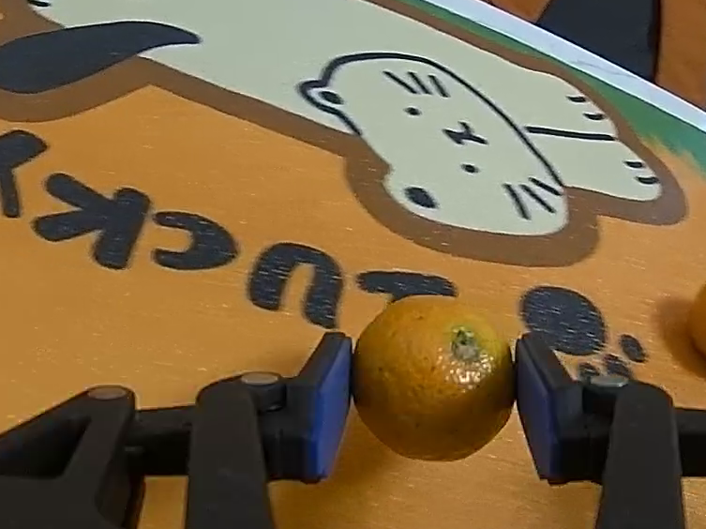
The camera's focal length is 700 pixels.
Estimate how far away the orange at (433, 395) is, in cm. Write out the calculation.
Actual size ≈ 3.4 cm
Endpoints: (433, 296), (433, 460)
Size in pixels = 460 − 296 = 164 px
Depth = focal length × actual size ÷ size in pixels = 700 × 3.4 ÷ 164 = 14.5 cm
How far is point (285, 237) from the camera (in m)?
0.223
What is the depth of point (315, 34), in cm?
32.1
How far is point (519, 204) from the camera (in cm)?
28.7
